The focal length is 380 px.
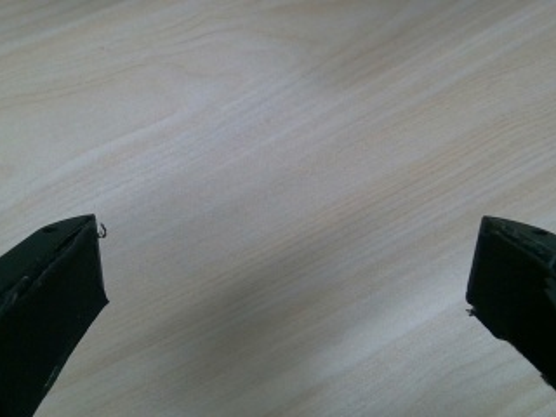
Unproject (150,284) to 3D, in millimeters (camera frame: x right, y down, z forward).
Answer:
(-49, 29, 142)

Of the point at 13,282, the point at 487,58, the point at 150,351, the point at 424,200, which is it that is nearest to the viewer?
the point at 13,282

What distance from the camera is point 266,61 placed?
17.1cm

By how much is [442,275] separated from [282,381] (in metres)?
0.076

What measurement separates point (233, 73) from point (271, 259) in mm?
84

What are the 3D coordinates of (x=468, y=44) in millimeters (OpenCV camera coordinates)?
(89, -78, 184)

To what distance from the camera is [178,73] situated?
165 millimetres

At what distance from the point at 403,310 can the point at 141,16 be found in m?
0.172

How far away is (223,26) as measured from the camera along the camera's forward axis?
0.568ft

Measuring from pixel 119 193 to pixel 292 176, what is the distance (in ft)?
0.236

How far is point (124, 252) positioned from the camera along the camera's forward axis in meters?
0.144

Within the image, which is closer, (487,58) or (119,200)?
(119,200)

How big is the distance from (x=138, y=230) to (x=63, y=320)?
0.077m

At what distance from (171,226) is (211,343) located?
4.8cm

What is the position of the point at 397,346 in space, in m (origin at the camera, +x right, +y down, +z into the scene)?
(0.045, 0.053, 0.147)

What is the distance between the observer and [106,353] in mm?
134

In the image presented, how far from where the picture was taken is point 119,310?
0.455ft

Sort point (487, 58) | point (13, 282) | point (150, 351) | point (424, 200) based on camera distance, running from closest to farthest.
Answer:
point (13, 282) → point (150, 351) → point (424, 200) → point (487, 58)

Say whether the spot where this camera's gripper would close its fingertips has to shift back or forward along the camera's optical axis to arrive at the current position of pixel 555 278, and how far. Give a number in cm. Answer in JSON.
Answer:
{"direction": "back", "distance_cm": 4.2}

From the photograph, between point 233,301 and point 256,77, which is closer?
point 233,301

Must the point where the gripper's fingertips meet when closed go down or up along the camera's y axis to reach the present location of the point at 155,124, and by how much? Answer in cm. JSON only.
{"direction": "up", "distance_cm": 4.4}

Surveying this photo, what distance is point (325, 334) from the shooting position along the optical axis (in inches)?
5.70

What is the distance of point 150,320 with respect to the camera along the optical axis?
0.139 m

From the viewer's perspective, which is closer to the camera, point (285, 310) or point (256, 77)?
point (285, 310)

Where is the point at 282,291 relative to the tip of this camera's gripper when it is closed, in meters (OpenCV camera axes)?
(0.001, 0.024, 0.033)

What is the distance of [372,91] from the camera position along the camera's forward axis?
173mm

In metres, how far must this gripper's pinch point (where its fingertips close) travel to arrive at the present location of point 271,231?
0.039
